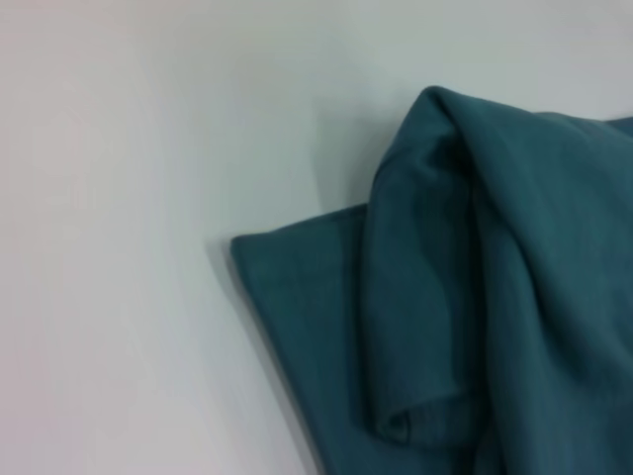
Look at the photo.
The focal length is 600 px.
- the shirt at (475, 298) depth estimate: 25.7 cm
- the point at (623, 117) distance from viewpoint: 37.5 cm
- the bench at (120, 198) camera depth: 22.9 cm
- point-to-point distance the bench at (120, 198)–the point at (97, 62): 6.1 cm
